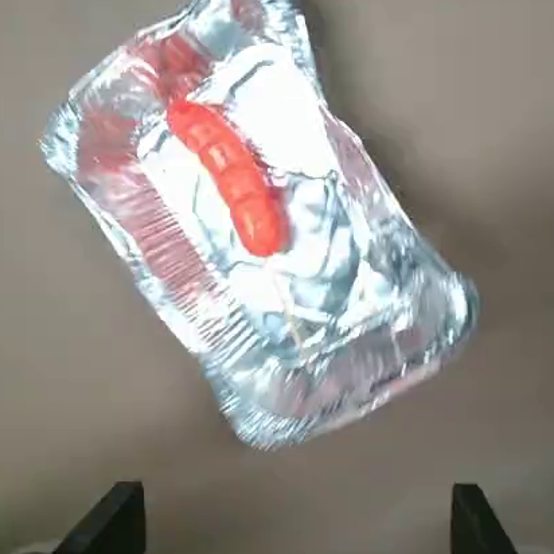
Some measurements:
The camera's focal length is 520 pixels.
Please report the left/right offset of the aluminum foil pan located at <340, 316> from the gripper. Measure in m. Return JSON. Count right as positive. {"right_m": 0.013}
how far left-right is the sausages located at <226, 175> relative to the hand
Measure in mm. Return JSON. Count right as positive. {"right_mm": -53}
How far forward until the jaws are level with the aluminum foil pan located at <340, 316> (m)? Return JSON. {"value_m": 0.171}
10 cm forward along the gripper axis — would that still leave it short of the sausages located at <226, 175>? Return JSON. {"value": true}
